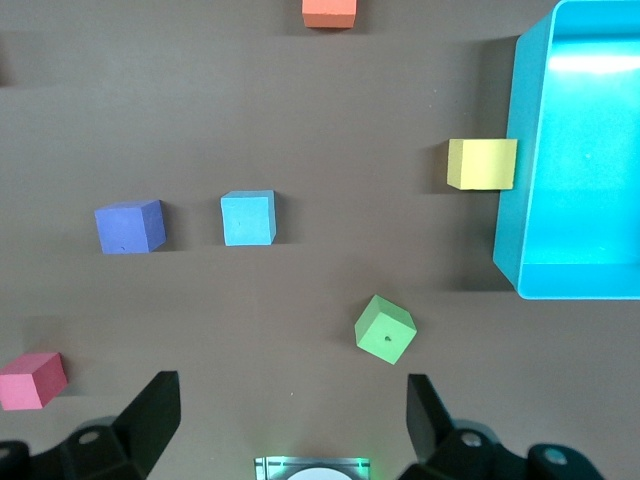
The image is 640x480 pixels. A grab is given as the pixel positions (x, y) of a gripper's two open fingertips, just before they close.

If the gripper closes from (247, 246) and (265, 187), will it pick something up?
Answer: Yes

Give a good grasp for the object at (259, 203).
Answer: [[220, 204], [283, 229]]

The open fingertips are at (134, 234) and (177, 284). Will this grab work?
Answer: No

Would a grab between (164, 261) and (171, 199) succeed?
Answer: No

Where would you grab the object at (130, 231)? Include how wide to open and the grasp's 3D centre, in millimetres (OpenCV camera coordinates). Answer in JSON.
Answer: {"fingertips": [[130, 194], [141, 255]], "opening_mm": 86, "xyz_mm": [-253, -22, 522]}

